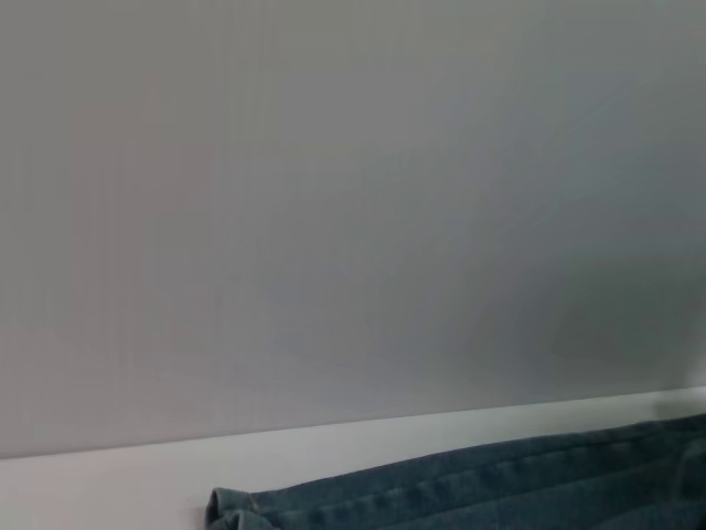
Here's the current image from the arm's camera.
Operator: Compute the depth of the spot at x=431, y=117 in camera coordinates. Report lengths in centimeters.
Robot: The spot at x=431, y=117 sits about 33.5 centimeters away.
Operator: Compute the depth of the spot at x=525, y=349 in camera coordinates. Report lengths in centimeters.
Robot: The spot at x=525, y=349 sits about 42.8 centimeters away.
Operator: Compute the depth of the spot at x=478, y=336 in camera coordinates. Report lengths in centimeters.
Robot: The spot at x=478, y=336 sits about 41.1 centimeters away.
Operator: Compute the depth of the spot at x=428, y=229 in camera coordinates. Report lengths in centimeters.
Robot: The spot at x=428, y=229 sits about 36.5 centimeters away.
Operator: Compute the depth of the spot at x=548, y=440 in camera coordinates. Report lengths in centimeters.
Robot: The spot at x=548, y=440 sits about 40.7 centimeters away.
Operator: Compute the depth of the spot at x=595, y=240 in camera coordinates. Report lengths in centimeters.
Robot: The spot at x=595, y=240 sits about 40.5 centimeters away.
